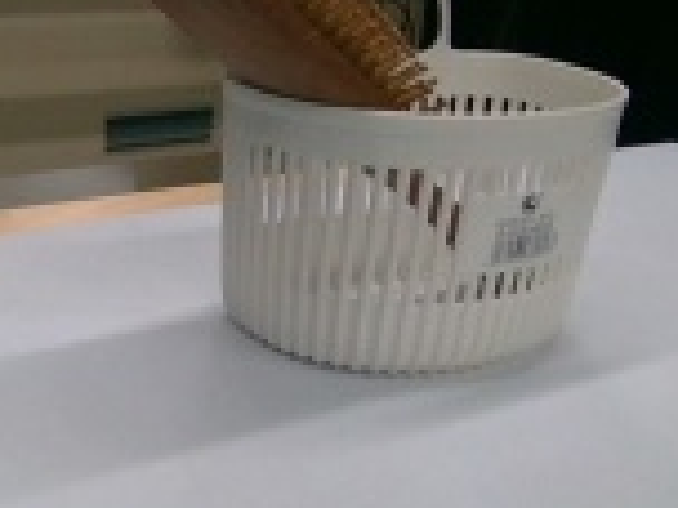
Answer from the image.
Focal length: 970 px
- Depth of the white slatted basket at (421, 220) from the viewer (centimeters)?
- 35.0 centimeters
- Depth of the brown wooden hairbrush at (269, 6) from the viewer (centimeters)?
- 29.9 centimeters
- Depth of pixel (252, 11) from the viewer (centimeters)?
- 30.2 centimeters
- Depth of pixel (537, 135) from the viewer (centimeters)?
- 35.3 centimeters
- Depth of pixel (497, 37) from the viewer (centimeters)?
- 160.8 centimeters
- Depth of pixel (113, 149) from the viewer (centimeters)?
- 165.5 centimeters
